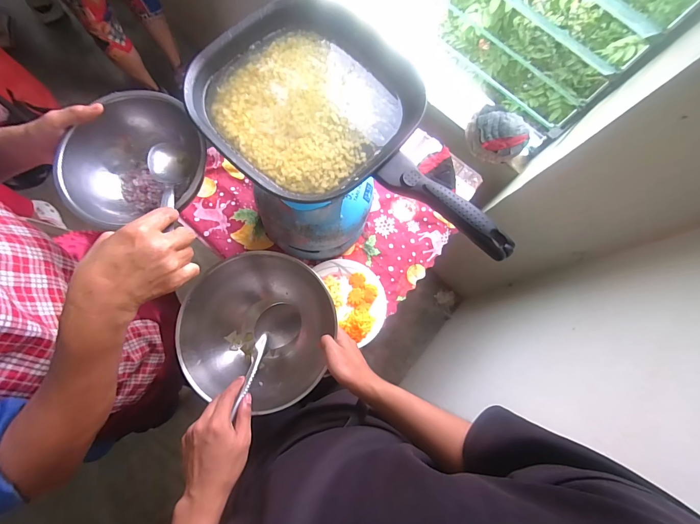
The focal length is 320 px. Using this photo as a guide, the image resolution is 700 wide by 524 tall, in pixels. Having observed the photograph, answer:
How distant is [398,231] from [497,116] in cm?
43.0

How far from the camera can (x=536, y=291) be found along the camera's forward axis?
40.77 inches

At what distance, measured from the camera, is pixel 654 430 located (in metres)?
0.421

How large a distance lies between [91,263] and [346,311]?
1.724 ft

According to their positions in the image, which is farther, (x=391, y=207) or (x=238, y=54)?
(x=391, y=207)

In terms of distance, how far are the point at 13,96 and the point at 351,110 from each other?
1.565 metres

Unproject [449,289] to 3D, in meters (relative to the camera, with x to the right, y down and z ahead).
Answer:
(0.453, 0.124, 1.464)

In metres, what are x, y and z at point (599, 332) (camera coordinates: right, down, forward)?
(0.453, 0.128, 0.586)

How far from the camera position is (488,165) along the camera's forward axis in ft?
3.134

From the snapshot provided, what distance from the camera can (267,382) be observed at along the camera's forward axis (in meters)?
0.542

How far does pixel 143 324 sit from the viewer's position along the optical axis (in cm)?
61.5

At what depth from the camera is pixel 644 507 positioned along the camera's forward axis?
189 millimetres

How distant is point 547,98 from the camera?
2297 millimetres

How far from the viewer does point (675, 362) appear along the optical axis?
16.98 inches

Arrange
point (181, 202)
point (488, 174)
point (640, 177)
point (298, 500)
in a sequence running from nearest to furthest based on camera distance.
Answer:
point (298, 500)
point (181, 202)
point (640, 177)
point (488, 174)

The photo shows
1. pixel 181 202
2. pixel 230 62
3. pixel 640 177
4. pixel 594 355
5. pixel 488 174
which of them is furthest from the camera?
pixel 488 174

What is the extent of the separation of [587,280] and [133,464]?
5.876 feet

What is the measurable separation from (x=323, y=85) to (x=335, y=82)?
19 mm

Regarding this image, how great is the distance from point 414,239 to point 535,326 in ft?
1.265

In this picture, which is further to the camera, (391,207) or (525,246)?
(525,246)

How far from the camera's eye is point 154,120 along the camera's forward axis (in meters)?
0.461

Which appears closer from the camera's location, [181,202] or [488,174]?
[181,202]

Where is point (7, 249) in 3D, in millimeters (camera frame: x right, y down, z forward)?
(-413, -16, 389)
